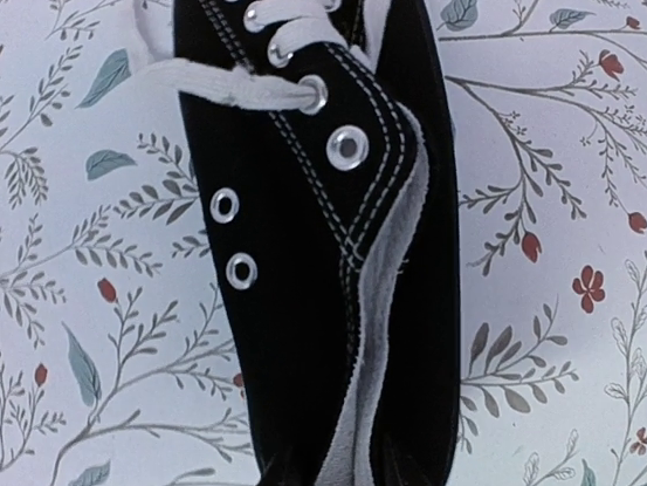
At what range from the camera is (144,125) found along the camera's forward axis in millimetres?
137

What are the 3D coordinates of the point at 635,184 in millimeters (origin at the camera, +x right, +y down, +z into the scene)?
(132, -26, 132)

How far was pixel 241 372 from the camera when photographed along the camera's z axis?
12.6cm

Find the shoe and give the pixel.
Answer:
(311,209)

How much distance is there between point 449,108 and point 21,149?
0.588 ft

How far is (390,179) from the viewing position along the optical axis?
0.273 ft

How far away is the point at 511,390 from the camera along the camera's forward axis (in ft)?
0.41

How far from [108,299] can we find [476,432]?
14.1 cm

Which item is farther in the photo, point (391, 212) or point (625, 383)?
point (625, 383)

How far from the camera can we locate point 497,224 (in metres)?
0.13

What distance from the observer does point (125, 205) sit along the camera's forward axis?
0.439 ft

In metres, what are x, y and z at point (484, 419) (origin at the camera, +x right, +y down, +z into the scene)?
(0.057, 0.062, 0.124)

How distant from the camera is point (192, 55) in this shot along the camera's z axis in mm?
127

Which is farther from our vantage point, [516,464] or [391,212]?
[516,464]

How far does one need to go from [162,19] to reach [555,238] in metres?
0.18

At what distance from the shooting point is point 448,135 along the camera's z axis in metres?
0.13

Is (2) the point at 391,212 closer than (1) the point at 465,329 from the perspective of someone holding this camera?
Yes
